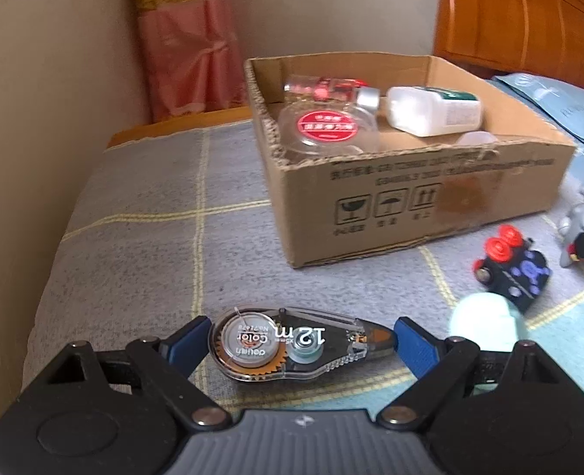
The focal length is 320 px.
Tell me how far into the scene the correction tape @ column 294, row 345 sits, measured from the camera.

approximately 13.0 centimeters

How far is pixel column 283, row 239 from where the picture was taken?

approximately 19.8 centimeters

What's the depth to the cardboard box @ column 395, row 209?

approximately 18.9 centimeters

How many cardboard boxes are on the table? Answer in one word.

One

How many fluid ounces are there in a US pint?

16 fluid ounces

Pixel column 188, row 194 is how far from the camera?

approximately 26.6 centimeters

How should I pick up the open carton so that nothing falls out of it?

Support it from underneath with both hands and keep it level.

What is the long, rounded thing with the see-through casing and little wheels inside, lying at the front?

A correction tape dispenser

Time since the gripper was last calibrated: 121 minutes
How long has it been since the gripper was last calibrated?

121 minutes

